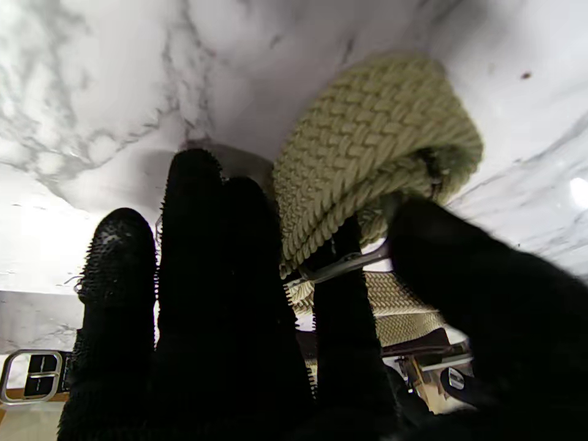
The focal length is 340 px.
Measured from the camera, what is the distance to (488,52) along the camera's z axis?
101 mm

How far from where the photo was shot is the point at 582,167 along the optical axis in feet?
0.58

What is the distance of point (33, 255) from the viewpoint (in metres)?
0.14

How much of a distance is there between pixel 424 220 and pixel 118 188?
10.1 centimetres

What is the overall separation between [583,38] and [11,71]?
155 millimetres

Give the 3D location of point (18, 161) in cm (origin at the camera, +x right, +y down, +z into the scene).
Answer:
(-8.5, -1.8, 9.6)

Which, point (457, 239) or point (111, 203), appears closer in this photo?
point (457, 239)

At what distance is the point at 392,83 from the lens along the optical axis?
0.300 feet

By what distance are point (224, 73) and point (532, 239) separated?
26.5 cm

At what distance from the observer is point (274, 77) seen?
92mm

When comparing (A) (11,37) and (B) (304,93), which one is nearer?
(A) (11,37)

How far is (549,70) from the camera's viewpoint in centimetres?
11.3

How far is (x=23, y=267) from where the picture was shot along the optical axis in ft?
0.49

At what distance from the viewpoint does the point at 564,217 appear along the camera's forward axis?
231 mm

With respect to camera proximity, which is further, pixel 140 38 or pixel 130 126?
pixel 130 126

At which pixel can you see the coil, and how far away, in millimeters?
(373, 146), 91 millimeters

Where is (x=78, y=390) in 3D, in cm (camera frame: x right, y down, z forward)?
(-5.8, 4.6, 8.4)

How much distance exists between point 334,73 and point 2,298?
20.9 centimetres
